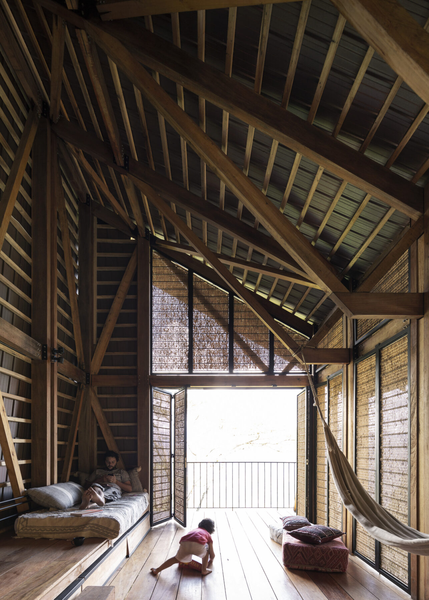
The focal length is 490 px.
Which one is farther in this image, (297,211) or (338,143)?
(297,211)

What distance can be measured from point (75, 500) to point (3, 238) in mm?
2983

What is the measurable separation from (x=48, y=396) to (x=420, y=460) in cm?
358

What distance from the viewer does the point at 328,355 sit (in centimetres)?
557

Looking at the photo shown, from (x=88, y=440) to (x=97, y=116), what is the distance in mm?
4474

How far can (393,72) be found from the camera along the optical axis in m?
2.90

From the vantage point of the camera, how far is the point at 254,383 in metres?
7.66

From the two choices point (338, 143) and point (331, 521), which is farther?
point (331, 521)

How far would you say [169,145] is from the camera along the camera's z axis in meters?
5.14

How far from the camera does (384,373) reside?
4.55m

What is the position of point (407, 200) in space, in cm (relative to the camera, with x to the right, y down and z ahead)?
(134, -70, 345)

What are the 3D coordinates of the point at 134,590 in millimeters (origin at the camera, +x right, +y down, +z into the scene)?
(-664, 2418, 4105)

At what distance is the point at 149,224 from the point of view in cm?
758

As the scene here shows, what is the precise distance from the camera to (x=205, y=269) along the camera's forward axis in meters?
7.86

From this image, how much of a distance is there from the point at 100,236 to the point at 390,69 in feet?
18.8

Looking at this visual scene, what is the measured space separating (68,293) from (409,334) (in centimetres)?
474

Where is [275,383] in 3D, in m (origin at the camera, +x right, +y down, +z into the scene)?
(0.94, 1.29, 7.66)

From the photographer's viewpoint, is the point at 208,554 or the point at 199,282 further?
the point at 199,282

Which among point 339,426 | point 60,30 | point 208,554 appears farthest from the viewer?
point 339,426

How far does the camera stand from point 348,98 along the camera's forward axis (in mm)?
3168

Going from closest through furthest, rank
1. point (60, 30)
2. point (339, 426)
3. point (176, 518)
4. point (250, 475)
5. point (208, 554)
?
1. point (60, 30)
2. point (208, 554)
3. point (339, 426)
4. point (176, 518)
5. point (250, 475)

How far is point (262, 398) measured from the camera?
1698 cm

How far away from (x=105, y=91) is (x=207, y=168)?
1261mm
